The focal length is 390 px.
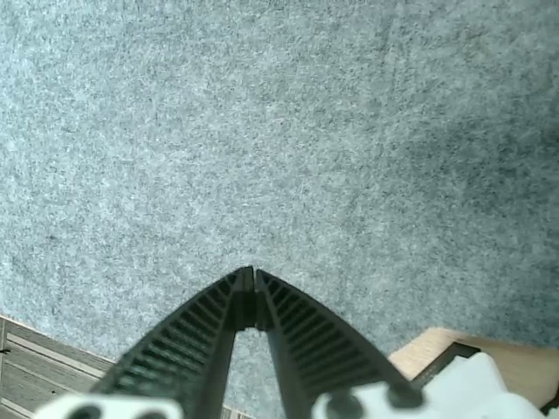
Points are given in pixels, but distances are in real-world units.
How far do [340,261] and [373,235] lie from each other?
0.025 m

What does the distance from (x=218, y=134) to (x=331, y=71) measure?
78 millimetres

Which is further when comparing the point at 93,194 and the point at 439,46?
the point at 93,194

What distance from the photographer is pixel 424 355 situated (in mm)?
221

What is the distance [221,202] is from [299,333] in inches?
6.44

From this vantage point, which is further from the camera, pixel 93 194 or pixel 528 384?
pixel 93 194

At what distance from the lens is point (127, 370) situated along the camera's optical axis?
0.085 meters

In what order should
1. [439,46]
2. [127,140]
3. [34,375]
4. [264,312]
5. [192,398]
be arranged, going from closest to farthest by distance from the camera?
1. [192,398]
2. [264,312]
3. [439,46]
4. [127,140]
5. [34,375]

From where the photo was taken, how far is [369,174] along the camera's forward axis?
0.220 meters

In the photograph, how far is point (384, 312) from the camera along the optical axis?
22.0cm

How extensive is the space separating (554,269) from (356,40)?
155mm

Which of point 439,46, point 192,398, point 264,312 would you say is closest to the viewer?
point 192,398

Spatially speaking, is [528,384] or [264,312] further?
[528,384]

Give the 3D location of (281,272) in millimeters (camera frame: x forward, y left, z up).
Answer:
(241, -2, -38)

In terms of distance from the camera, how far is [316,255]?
23.3 cm

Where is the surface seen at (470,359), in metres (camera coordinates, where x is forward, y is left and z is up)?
(0.200, -0.097, -0.075)

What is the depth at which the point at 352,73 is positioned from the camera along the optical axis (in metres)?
0.219

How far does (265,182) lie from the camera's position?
0.240 meters

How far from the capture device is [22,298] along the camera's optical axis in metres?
0.312

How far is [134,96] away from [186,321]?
20.8 cm

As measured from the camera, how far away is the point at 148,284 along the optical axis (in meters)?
0.274

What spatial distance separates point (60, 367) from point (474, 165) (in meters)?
1.305

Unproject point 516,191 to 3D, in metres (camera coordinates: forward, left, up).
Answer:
(0.197, -0.119, 0.009)
